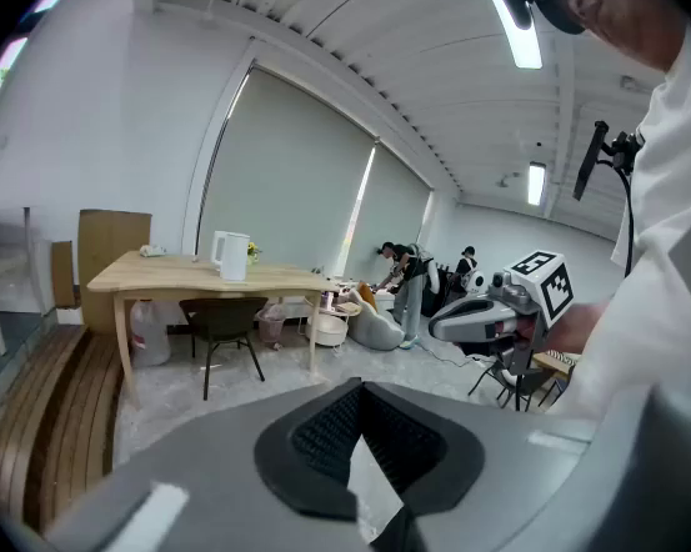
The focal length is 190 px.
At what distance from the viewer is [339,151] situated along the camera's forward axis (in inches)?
80.85

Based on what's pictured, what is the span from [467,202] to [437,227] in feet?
3.492

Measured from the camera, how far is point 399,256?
2.179 meters

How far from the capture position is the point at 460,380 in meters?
1.612

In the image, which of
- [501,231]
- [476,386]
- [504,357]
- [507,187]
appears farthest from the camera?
[501,231]

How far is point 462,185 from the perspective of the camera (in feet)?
11.137

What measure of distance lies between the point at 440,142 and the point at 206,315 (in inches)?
134.52

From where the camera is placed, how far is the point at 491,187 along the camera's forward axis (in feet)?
9.585

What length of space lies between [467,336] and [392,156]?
3083 mm

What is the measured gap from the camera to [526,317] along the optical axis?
17.0 centimetres

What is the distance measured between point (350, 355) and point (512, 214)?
4081 mm

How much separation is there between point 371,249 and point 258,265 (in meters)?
1.779

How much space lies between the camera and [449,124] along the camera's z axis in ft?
6.130

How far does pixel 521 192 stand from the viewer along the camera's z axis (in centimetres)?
251.9

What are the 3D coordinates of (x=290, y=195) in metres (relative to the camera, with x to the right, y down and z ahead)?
(-0.576, -0.843, 1.879)

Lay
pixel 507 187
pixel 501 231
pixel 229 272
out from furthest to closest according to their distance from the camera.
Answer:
pixel 501 231 > pixel 507 187 > pixel 229 272

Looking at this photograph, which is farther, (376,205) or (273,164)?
(376,205)

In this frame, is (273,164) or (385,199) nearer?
(273,164)

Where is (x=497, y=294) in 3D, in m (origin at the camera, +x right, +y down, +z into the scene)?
(0.218, 0.023, 0.222)

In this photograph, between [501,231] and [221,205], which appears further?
[501,231]

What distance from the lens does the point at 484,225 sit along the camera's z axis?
3.365 meters

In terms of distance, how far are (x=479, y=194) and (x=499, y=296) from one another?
14.979 ft

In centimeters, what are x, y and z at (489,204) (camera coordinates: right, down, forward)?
(299.3, -157.9, 325.0)
